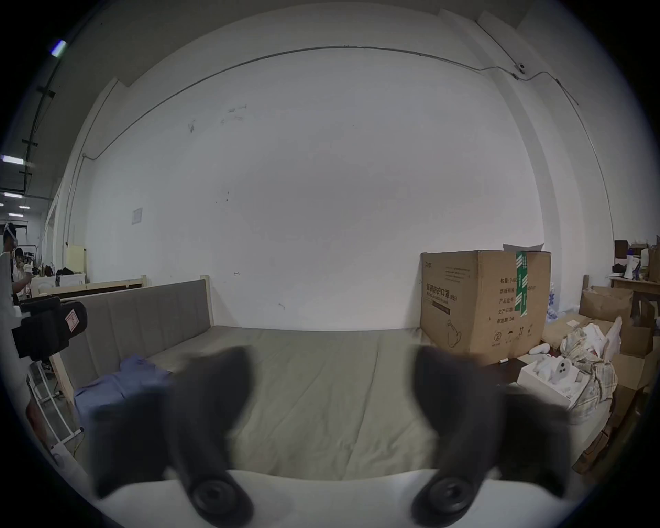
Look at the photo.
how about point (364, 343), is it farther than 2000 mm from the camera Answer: nope
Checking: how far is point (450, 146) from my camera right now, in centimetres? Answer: 114 cm
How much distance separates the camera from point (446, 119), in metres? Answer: 1.13 m
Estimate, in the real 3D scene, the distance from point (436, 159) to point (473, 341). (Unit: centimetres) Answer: 123 cm
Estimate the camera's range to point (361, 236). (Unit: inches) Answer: 48 in
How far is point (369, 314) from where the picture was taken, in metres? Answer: 1.22 m
